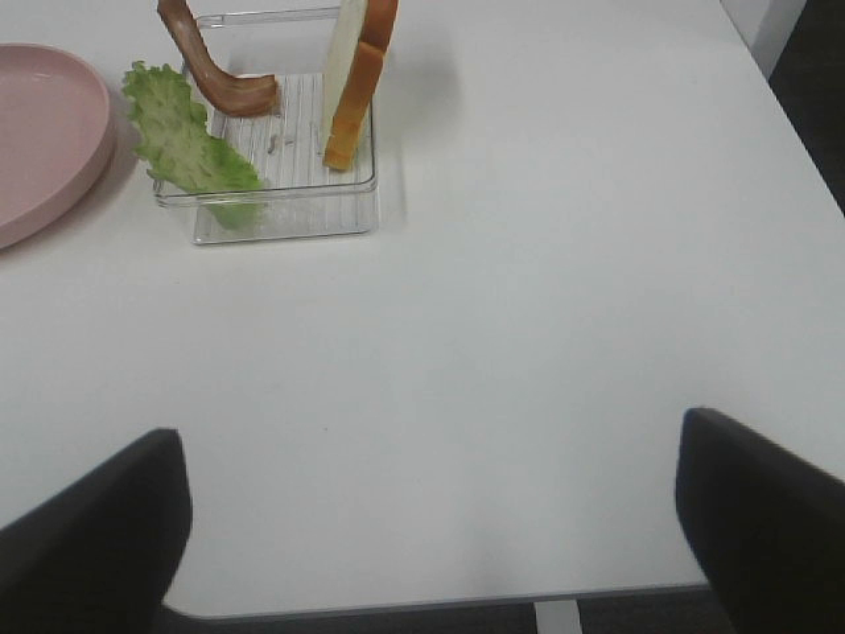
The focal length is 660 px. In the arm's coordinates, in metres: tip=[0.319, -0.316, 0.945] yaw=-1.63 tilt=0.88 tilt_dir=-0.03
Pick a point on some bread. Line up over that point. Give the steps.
Bread: at (362, 33)
Where the gripper would land: (425, 586)
Gap right in the image ≈ -0.034 m
Gap up in the image ≈ 0.281 m
Image right, in the arm's axes = (cos(yaw), sin(yaw)) = (cos(-1.63), sin(-1.63)) = (-0.059, -0.998)
Image up, in the arm's axes = (-sin(yaw), cos(yaw)) = (0.998, -0.059)
Move = gap right × image right + gap up × image up = -0.034 × (-0.059, -0.998) + 0.281 × (0.998, -0.059) = (0.282, 0.017) m
Target = tip + move = (0.319, -0.316) + (0.282, 0.017) = (0.601, -0.299) m
Distance to move = √(0.282² + 0.017²) = 0.283 m
Lined up already (within 0.02 m)? 0.283 ≥ 0.02, so no
